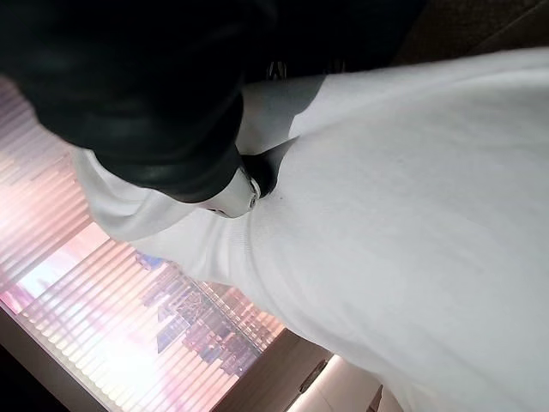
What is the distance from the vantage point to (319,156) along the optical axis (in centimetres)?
8.7

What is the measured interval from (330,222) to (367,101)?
0.120ft

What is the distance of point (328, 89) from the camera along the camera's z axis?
80mm

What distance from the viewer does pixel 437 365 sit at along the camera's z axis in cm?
9.7

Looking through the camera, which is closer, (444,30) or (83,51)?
(83,51)

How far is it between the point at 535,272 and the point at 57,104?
0.139 m

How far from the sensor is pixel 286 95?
0.088 meters

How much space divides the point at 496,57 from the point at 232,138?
0.073m

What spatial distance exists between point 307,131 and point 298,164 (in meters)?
0.011

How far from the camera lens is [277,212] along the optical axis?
0.099m

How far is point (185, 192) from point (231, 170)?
14mm

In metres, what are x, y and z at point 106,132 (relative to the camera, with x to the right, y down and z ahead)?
(-0.031, -0.017, 0.054)

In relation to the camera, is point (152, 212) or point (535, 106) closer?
point (535, 106)

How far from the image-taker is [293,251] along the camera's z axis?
0.098m

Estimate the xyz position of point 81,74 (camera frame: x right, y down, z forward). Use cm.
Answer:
(-4.4, -3.6, 6.7)

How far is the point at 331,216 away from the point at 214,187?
0.124ft

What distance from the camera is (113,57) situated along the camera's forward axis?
0.068 metres

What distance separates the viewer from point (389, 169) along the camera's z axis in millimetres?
88

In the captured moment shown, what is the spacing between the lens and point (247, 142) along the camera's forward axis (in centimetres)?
9.6

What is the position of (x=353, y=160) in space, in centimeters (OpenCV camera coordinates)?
(2.9, -1.8, 8.5)

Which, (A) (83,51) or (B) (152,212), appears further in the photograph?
(B) (152,212)
